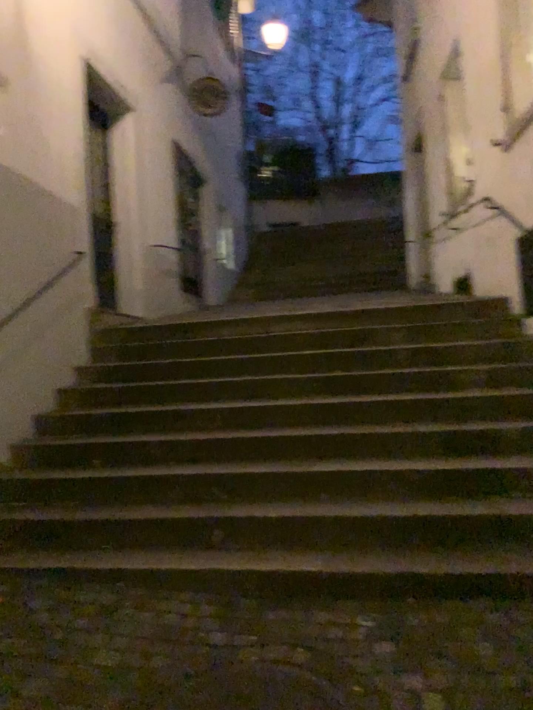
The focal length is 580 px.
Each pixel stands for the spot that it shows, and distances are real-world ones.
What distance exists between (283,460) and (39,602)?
1510 mm

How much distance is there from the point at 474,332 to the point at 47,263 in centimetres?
325

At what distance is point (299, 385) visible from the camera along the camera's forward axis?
4305 millimetres

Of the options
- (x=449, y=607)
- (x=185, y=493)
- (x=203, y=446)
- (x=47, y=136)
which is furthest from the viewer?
(x=47, y=136)

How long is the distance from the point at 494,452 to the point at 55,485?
8.66 feet

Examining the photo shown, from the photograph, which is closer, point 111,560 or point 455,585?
point 455,585

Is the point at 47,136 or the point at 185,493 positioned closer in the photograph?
the point at 185,493

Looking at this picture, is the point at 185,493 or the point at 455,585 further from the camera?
the point at 185,493

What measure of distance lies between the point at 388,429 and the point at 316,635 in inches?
61.6

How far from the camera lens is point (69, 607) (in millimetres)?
2541

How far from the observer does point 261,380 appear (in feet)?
14.6

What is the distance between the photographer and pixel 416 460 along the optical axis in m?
3.31

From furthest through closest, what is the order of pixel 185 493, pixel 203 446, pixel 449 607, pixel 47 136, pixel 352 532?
pixel 47 136, pixel 203 446, pixel 185 493, pixel 352 532, pixel 449 607

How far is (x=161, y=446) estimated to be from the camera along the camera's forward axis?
3.79m

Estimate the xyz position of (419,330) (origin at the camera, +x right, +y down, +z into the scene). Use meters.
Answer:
(1.23, -0.14, 4.66)

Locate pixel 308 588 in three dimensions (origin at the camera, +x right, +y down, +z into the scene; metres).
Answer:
(0.19, 1.09, 2.65)

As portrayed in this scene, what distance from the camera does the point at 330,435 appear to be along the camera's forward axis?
3.66 meters

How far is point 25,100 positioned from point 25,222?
2.89 ft

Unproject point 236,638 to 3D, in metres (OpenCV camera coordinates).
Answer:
(-0.12, 1.16, 2.33)

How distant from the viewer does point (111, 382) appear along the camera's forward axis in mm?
4602

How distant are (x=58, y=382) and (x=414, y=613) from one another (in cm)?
308

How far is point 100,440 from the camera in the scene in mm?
3918

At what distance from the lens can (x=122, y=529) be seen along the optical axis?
321 cm
